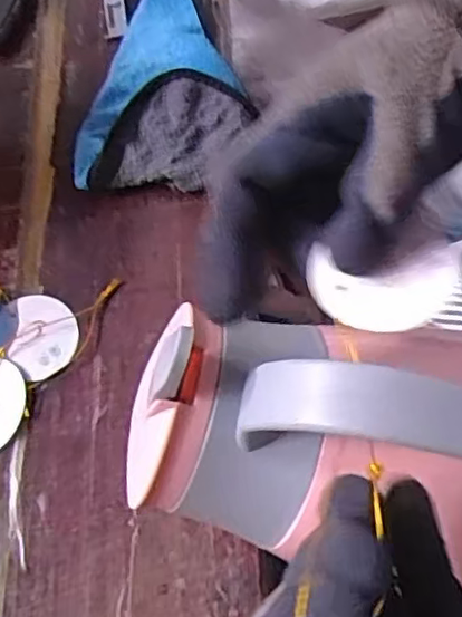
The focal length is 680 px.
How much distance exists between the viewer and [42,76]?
493 mm

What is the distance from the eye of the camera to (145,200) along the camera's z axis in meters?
0.433

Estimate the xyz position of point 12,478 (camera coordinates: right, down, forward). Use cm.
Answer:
(-11.2, 8.7, 38.0)

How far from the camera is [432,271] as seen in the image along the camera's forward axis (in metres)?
0.248

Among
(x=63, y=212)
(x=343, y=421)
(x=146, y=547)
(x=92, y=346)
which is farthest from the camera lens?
(x=63, y=212)

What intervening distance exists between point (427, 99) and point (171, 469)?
0.175 m

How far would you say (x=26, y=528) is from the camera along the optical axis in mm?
371

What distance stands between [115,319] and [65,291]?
38mm

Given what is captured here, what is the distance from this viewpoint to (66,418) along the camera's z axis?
0.390 metres

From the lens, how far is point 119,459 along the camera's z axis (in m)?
0.376

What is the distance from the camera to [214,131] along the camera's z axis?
44.2 cm

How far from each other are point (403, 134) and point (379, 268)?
0.163 feet

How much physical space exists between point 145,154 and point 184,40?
0.099 m

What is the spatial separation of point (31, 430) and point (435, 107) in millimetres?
273

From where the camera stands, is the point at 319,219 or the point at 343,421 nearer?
the point at 343,421

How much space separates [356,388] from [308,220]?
0.072m

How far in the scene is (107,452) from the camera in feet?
1.246

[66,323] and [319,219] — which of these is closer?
[319,219]

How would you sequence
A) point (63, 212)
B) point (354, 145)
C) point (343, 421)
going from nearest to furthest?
point (343, 421)
point (354, 145)
point (63, 212)

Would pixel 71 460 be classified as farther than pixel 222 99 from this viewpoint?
No

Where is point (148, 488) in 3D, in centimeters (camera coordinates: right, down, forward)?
(-3.2, 7.0, 28.6)

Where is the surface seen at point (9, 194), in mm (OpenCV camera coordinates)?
(-143, -75, 452)

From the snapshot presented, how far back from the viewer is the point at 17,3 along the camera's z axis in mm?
515
